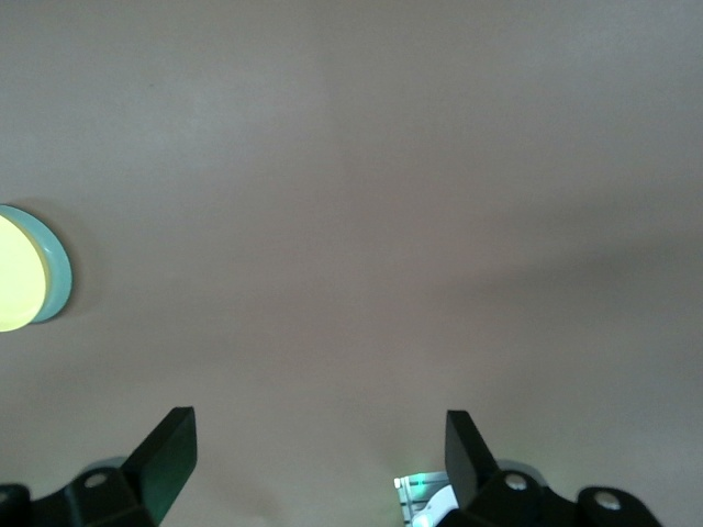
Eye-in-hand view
**Question:** How far does the spot at pixel 542,471 lie from the point of view of this shot?
**Answer:** 666 mm.

**Question:** Compute the depth of the spot at pixel 55,90 in camera coordinates.
**Answer:** 553 mm.

**Question:** Is the gap between the camera and the spot at pixel 354,446 smaller than 1000 mm?
**Answer:** Yep.

